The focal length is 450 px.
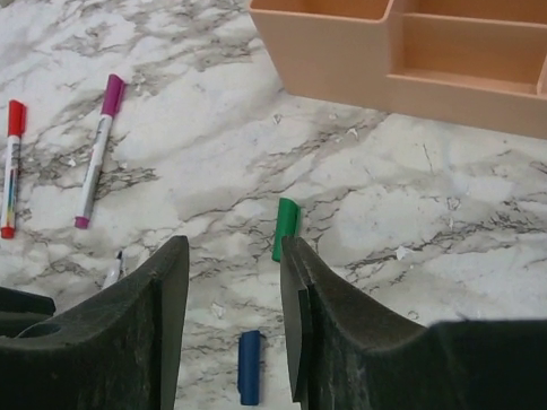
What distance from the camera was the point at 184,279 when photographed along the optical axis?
0.138 metres

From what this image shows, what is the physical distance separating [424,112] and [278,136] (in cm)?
10.1

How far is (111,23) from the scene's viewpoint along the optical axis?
42.8 cm

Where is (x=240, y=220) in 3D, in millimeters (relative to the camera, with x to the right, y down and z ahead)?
(-23, 11, 310)

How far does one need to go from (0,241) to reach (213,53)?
241 millimetres

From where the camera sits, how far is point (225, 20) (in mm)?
383

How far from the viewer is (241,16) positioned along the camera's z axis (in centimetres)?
38.0

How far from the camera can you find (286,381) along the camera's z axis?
265mm

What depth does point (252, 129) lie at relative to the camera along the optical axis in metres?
0.334

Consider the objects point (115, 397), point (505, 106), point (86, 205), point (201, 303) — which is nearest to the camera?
point (115, 397)

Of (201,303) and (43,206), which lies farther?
(43,206)

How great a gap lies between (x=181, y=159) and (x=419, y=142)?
0.175 metres

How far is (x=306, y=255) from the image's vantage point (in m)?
0.121

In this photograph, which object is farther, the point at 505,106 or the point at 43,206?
the point at 43,206

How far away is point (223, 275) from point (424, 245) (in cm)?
12.9

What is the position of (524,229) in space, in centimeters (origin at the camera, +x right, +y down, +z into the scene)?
(14.3, 1.4, 25.7)

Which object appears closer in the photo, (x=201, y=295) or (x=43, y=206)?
(x=201, y=295)

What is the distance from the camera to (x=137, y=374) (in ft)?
0.263

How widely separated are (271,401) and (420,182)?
161 mm

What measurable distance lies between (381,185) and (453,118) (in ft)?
0.205

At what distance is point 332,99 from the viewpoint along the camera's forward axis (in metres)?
0.321

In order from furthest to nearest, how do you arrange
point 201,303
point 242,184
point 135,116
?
point 135,116 > point 242,184 > point 201,303

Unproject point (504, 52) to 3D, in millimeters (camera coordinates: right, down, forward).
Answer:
(133, -88, 256)
